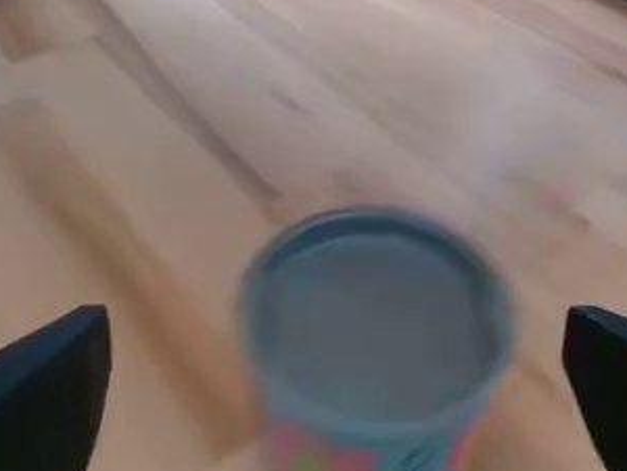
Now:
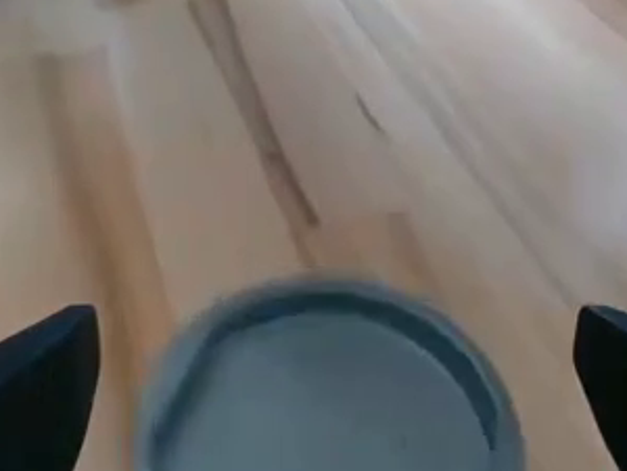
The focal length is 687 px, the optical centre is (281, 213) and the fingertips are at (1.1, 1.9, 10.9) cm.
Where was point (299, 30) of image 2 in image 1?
[202, 43]
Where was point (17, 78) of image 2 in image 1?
out of view
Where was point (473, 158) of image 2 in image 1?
[380, 114]
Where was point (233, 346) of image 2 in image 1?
[281, 278]
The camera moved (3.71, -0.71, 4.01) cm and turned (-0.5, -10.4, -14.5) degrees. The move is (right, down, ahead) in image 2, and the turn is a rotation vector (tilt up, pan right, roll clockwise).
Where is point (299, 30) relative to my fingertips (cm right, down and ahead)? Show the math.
Same point in image 1: (202, 43)
Lens distortion: small
Corrected for the turn = (202, 43) rotated by (0.5, 10.4, 14.5) degrees = (372, 38)
Disparity in x = 372 − 299 = 73 px
Pixels from centre = 372 − 281 = 91 px
Depth = (focal length × move right − pixels from centre × move ahead) / disparity = (687 × 3.71 − 91 × 4.01) / 73 = (2548.77 − 364.91) / 73 = 2183.86 / 73 = 29.9 cm
Right of the camera = (x − centre x) × depth / focal length = (299 − 281) × 29.9 / 687 = 0.8 cm
Down from the camera = (y − centre y) × depth / focal length = (30 − 213) × 29.9 / 687 = -8.0 cm
From the fingertips = (right, down, depth) − fingertips = (0.8, -8.0, 29.9) − (1.1, 1.9, 10.9) = (-0.3, -9.9, 19.0) cm
Would closing now pinch that exact spot? no
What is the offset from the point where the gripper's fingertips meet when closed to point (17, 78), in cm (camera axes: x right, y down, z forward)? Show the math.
Same point in image 1: out of view, so can't triangulate
Depth by eye ≈ 27.6 cm
Right of the camera = (x − centre x) × depth / focal length = (17 − 281) × 27.6 / 687 = -10.6 cm
Down from the camera = (y − centre y) × depth / focal length = (78 − 213) × 27.6 / 687 = -5.4 cm
From the fingertips = (right, down, depth) − fingertips = (-10.6, -5.4, 27.6) − (1.1, 1.9, 10.9) = (-11.7, -7.3, 16.7) cm
Would closing now pinch that exact spot? no
